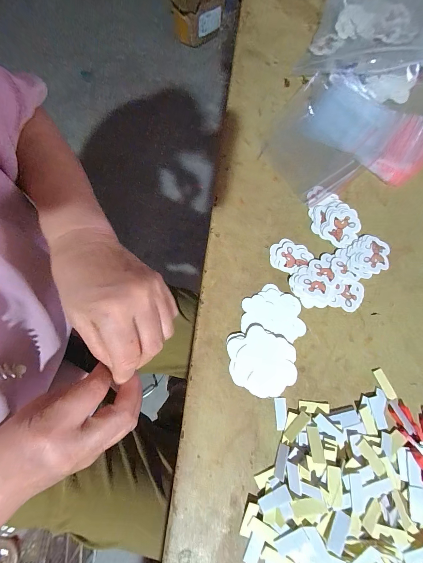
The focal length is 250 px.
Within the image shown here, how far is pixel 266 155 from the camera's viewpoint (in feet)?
1.02

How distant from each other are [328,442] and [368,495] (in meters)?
0.04

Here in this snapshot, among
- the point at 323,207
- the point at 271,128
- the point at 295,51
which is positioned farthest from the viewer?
the point at 295,51

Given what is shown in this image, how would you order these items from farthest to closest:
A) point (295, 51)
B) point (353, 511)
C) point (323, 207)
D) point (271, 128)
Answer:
point (295, 51)
point (271, 128)
point (323, 207)
point (353, 511)

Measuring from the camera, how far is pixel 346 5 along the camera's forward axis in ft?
1.19

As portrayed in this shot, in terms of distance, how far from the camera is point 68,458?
0.17m

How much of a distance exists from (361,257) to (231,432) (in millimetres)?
224

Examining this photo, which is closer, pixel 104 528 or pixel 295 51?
pixel 104 528

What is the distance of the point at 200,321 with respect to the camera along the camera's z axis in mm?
256

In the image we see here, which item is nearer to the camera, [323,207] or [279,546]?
[279,546]

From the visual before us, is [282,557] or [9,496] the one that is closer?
[9,496]

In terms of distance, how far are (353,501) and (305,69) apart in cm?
48.1

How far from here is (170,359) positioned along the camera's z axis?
375mm

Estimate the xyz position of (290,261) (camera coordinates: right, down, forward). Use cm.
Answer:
(8.3, -2.1, 27.4)

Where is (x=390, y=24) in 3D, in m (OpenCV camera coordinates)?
(0.246, -0.354, 0.370)

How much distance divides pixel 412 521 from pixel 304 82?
48.9 centimetres

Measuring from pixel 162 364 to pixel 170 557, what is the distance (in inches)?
8.46

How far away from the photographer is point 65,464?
0.17 m

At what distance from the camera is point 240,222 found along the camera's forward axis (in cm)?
28.7

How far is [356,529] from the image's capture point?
19.8cm

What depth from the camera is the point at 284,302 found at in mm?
264

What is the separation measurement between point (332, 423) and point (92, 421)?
0.678 ft

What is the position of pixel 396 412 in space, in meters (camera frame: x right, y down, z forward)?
(0.170, 0.122, 0.235)
